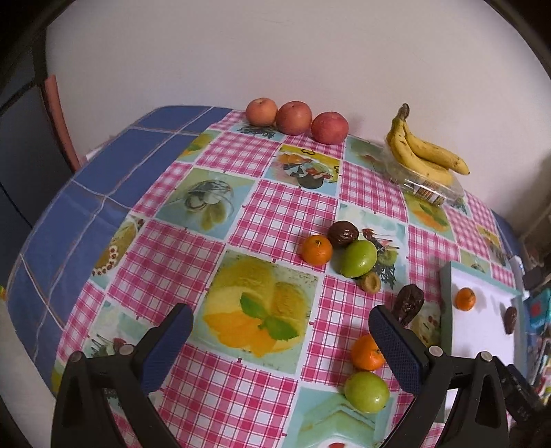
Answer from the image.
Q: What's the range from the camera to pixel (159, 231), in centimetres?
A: 25.5 centimetres.
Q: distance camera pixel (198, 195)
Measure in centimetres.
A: 29.5 centimetres.
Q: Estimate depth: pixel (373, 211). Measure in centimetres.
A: 30.7 centimetres.
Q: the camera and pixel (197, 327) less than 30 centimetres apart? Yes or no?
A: Yes.
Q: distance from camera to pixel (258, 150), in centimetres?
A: 36.4 centimetres.
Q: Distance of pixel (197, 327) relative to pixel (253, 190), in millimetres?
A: 207 millimetres.
